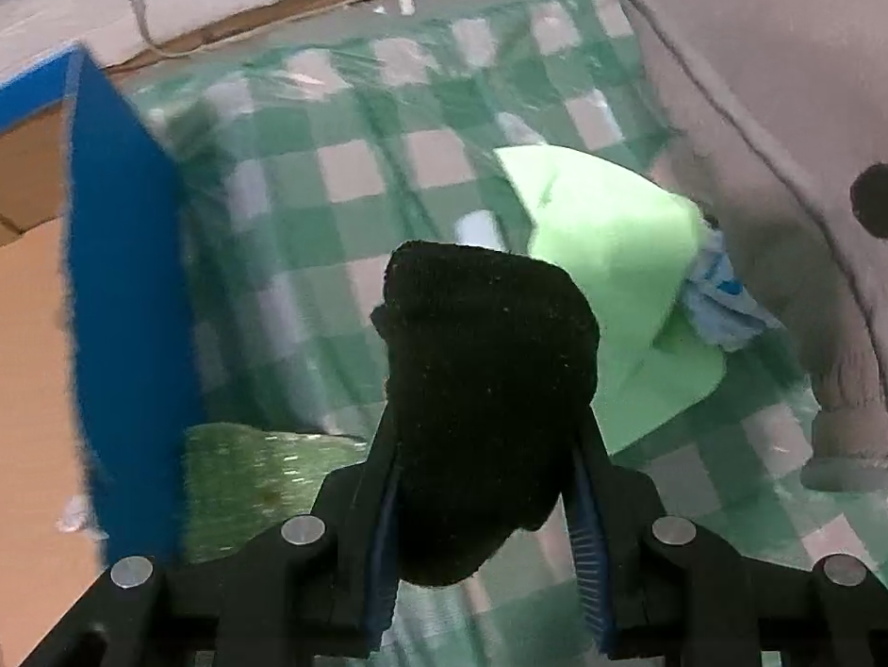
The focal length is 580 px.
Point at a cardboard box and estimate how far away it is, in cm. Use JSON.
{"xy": [2, 352], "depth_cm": 25.9}
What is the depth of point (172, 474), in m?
0.191
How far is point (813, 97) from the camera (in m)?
0.138
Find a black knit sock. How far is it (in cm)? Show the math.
Position in the image: (488, 340)
Opposite edges: (477, 248), (508, 536)
Span in the image = √((508 - 477)² + (536 - 248)²) = 290 px
Real span ≈ 5.4 cm
Distance = focal length × real span / span in the image = 580 × 5.4 / 290 = 10.8 cm
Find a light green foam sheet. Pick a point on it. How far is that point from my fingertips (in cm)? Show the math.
Where the fingertips would meet: at (481, 421), depth ≈ 13.1 cm
Light green foam sheet: at (625, 237), depth ≈ 27.7 cm
Ahead = object depth - fingertip depth = 27.7 - 13.1 = 14.6 cm
Right of the fingertips ≈ 7.0 cm
Down from the fingertips ≈ -5.1 cm
Distance = √(ahead² + right² + down²) = √(14.6² + 7.0² + (-5.1)²) = 17.0 cm
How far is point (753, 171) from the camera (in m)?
0.145
